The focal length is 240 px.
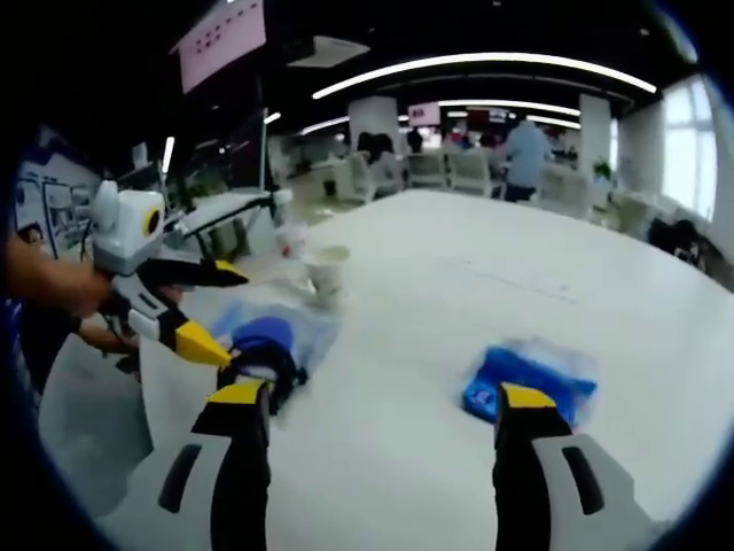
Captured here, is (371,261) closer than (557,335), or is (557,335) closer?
(557,335)

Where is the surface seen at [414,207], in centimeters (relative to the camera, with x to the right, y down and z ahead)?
(13.3, -25.8, 83.6)

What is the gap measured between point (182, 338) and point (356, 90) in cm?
591.2

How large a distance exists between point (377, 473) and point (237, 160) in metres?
0.914

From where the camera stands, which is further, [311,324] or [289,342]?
[311,324]

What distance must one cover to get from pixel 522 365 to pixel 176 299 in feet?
1.194

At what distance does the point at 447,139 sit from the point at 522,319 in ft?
11.609

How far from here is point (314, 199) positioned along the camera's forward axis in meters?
4.587

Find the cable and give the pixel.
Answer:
[270, 367]

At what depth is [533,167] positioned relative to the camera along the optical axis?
1.844 metres

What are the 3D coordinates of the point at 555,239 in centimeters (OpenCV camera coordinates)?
(48.4, -10.9, 52.5)

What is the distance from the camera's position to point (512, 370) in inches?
7.87

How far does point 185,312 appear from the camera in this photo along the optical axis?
395 mm

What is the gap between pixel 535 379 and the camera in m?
0.188

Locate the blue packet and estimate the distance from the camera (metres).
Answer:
(528, 379), 0.192 metres

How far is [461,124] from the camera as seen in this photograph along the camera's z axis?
300.7 centimetres

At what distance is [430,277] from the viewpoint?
0.427 metres

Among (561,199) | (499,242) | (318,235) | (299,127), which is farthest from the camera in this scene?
(299,127)

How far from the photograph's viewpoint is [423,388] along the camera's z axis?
23.8 centimetres
